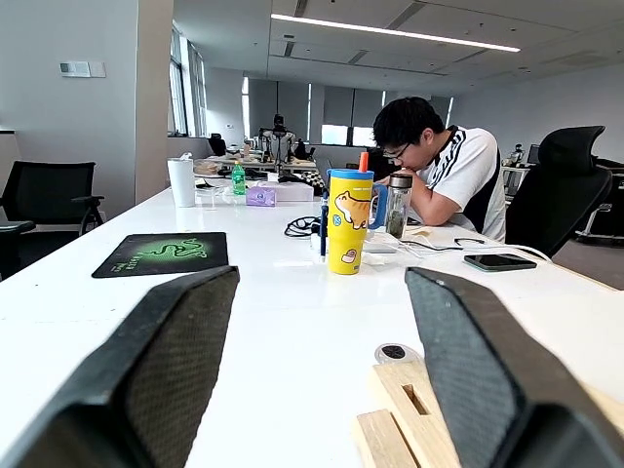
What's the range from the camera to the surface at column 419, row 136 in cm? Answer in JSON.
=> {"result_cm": 104.4}
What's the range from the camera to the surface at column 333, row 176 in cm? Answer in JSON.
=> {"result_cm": 54.9}
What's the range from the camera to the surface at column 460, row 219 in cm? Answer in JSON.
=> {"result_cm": 107.5}
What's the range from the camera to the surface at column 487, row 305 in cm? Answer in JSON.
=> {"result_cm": 6.6}
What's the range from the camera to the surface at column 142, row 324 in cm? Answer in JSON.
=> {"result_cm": 6.1}
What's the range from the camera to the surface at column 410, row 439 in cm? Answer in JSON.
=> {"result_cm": 24.5}
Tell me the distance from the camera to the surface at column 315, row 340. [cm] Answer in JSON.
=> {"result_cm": 39.5}
